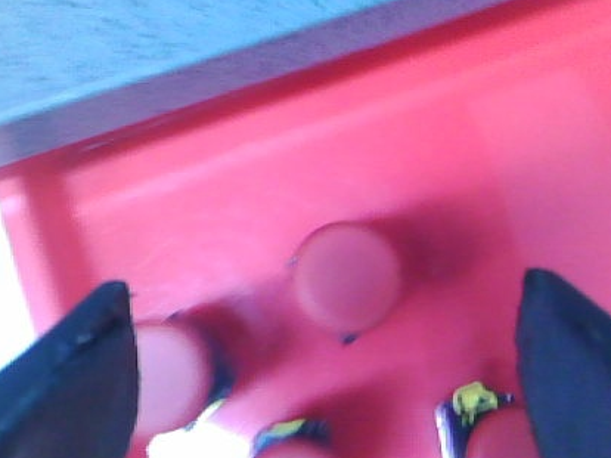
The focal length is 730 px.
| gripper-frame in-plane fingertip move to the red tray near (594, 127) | Right 5 in and down 2 in. |
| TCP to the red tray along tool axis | 9 in. |
